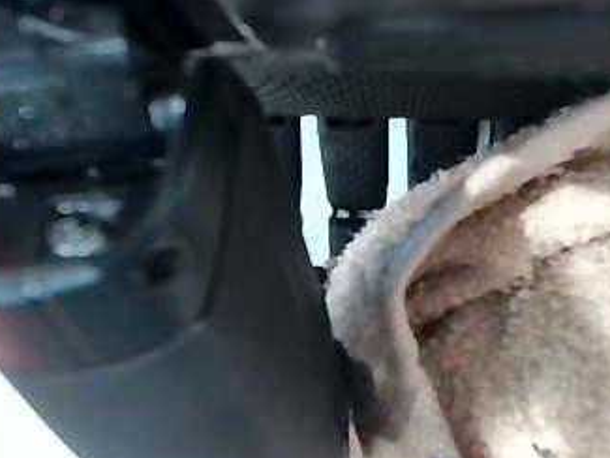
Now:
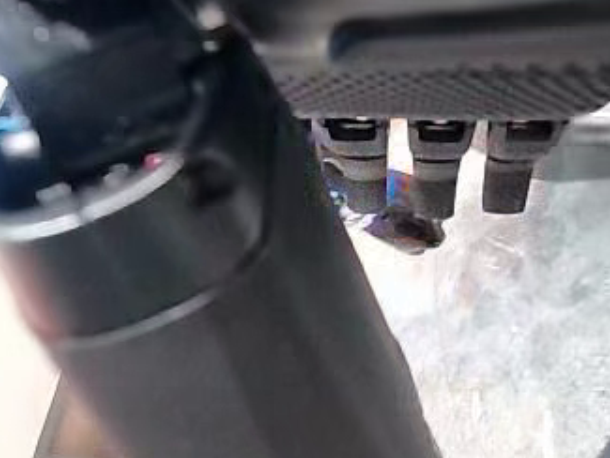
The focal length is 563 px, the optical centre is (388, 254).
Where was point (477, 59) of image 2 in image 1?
on the gripper
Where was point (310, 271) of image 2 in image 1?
on the gripper
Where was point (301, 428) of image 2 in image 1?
on the gripper
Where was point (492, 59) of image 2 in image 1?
on the gripper
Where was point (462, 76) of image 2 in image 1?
on the gripper
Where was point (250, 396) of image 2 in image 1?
on the gripper
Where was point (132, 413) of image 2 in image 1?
on the gripper
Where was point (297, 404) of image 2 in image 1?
on the gripper
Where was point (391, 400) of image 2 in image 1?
on the gripper
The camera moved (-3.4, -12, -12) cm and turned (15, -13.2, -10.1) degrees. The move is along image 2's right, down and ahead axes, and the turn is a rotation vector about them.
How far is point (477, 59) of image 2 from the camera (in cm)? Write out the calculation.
Match in image 1: it moves with the camera, so can't triangulate
Depth: about 5.8 cm
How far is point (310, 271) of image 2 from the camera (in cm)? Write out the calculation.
Match in image 1: it moves with the camera, so can't triangulate
Depth: about 6.4 cm
